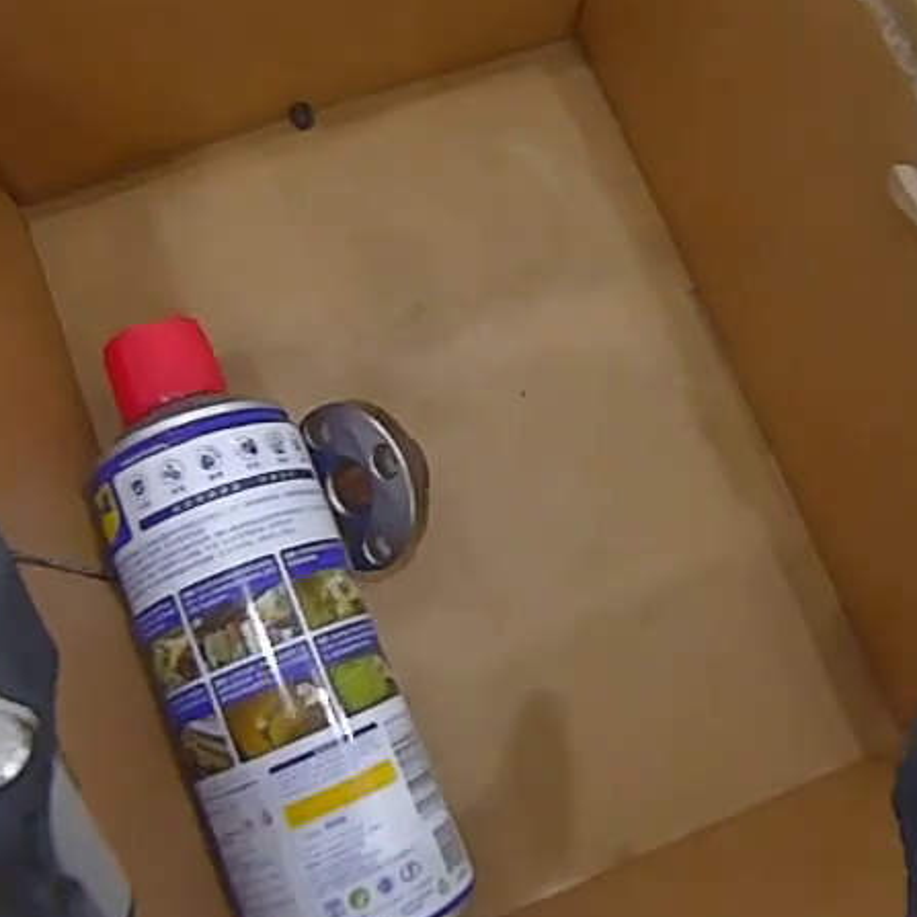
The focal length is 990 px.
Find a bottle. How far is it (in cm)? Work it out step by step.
Pixel: (337, 838)
Edge pixels: (155, 686), (366, 607)
Size in pixels = sqrt((366 - 155)**2 + (686 - 607)**2) = 225 px
Real size ~ 6.1 cm
Depth = focal length * real size / size in pixels = 990 * 6.1 / 225 = 26.8 cm
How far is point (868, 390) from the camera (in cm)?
28.2
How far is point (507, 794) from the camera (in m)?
0.324
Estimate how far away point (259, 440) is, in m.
0.282
